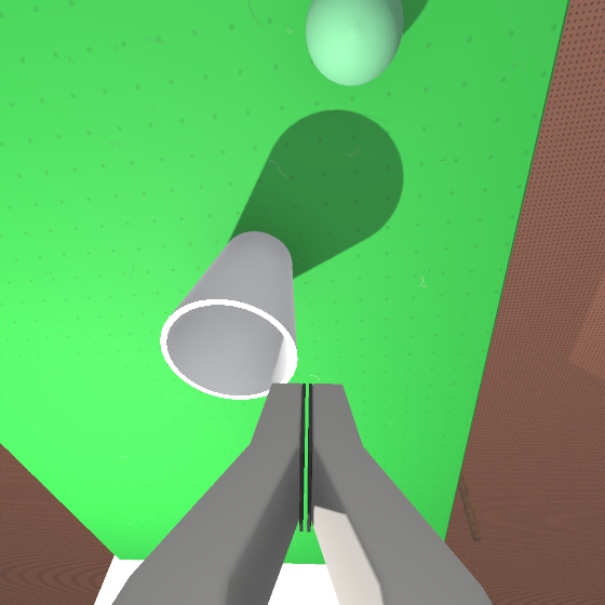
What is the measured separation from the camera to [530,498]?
81.71 inches

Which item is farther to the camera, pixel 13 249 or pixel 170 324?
pixel 13 249

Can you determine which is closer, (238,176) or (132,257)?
(238,176)

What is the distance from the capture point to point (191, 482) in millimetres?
458

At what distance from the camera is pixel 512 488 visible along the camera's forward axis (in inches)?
79.84

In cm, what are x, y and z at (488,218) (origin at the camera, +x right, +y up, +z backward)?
(11.8, 5.3, -23.6)

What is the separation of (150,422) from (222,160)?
11.39 inches

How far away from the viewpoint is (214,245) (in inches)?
10.23

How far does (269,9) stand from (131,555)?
0.755 meters

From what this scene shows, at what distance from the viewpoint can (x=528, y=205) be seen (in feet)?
3.627

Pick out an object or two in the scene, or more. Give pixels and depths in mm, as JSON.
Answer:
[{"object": "ball", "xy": [353, 38], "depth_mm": 151}, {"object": "cup", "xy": [233, 334], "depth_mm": 242}]

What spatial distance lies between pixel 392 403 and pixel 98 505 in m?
0.437

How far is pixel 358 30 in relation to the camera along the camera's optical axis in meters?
0.149

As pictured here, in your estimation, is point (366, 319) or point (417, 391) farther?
point (417, 391)

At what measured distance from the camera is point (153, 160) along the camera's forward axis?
0.227m

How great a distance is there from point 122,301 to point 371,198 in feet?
0.674

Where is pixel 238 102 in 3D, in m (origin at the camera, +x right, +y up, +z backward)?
(-0.035, 0.110, -0.206)

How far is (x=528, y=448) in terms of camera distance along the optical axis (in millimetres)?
1807
